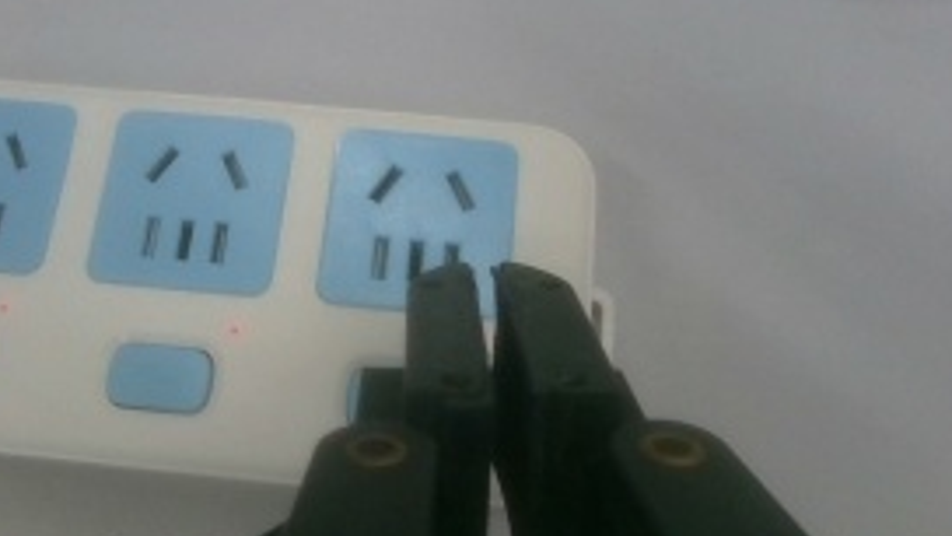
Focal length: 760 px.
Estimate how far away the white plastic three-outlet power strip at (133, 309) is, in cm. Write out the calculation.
True span ≈ 6.9 cm
Edge pixels: (120, 465), (151, 95)
Span in pixels = √((151 − 120)² + (465 − 95)²) = 371 px
Depth = focal length × true span ÷ span in pixels = 760 × 6.9 ÷ 371 = 14.1 cm
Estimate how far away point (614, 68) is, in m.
0.181
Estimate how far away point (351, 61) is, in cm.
18.2
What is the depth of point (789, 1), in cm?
18.6
